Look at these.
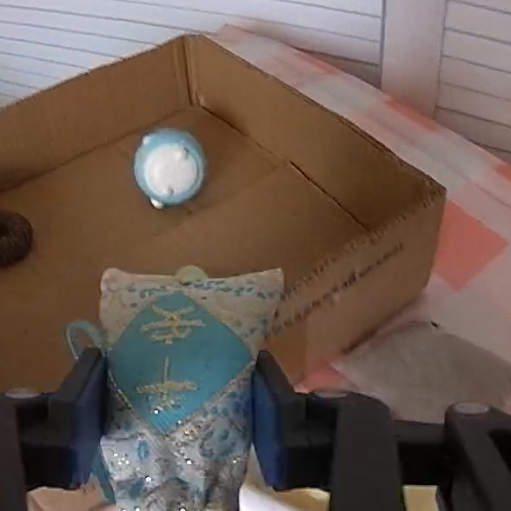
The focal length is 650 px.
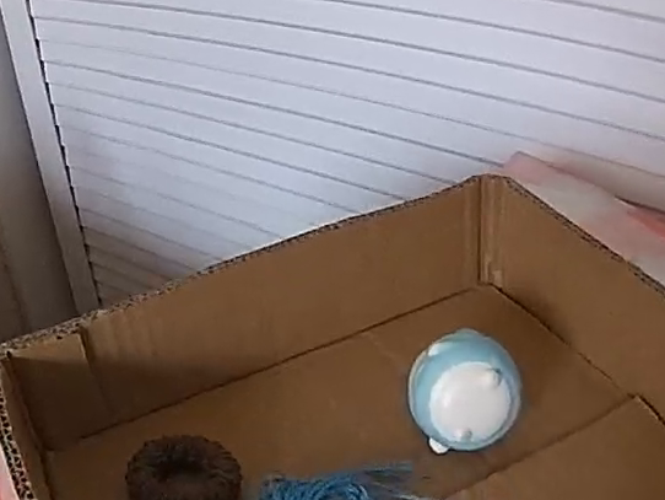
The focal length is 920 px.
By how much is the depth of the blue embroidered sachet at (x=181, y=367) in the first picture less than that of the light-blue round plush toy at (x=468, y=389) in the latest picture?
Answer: 20.8 centimetres
